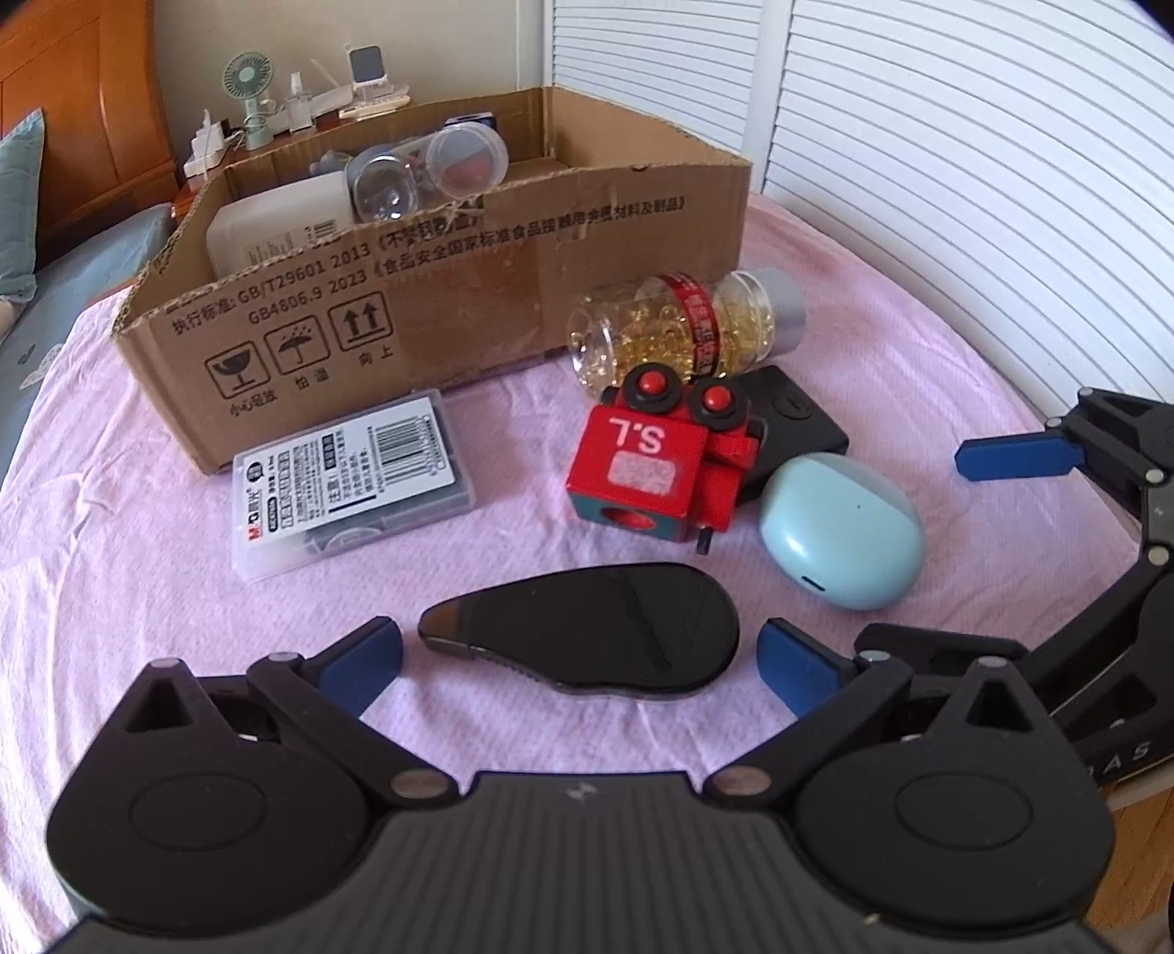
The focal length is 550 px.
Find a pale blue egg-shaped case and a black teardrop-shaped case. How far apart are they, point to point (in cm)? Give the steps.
Pale blue egg-shaped case: pixel (841, 528), depth ≈ 15.2 cm
Black teardrop-shaped case: pixel (650, 630), depth ≈ 14.3 cm
Offset in the image plane ≈ 6.6 cm
Depth offset = 15.2 - 14.3 = 0.9 cm
Distance = √(offset in the image plane² + depth offset²) = √(6.6² + 0.9²) = 6.7 cm
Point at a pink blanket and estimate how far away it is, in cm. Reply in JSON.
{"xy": [116, 574], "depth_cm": 16.0}
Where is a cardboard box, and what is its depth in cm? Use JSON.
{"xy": [609, 194], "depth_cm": 17.6}
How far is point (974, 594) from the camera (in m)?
0.158
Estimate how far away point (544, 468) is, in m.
0.193
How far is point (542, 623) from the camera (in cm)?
14.4
